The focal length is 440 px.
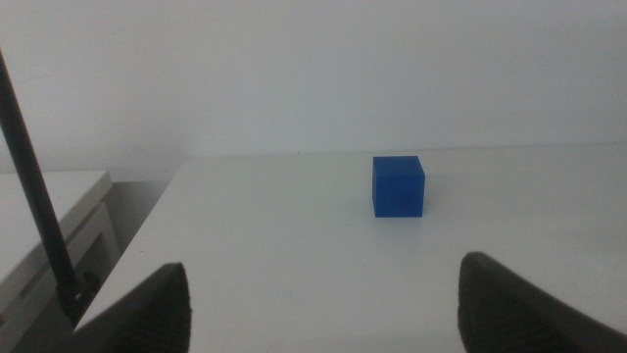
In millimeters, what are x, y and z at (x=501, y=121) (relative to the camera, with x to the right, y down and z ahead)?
(253, -80, 615)

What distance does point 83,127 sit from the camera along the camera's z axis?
0.645m

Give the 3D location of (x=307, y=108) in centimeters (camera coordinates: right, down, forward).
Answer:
(-1.6, -9.8, 61.8)

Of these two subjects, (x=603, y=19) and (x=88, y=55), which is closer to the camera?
(x=603, y=19)

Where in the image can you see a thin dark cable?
(34, 186)

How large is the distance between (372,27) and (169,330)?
0.526m

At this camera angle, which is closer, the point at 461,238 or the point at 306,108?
the point at 461,238

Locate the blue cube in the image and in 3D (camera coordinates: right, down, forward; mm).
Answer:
(399,185), at (85, 8, 464)

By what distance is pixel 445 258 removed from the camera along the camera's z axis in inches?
16.28

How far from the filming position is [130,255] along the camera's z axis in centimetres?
45.2

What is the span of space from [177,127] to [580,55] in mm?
550

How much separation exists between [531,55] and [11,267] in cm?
64.5

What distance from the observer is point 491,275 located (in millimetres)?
100

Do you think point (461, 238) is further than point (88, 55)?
No

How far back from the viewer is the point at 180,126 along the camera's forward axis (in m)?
0.637

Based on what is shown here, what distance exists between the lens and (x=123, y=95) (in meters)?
0.620

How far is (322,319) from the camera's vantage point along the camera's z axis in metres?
0.355

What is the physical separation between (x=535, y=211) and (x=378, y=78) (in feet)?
0.840

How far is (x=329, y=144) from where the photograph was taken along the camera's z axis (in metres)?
0.642
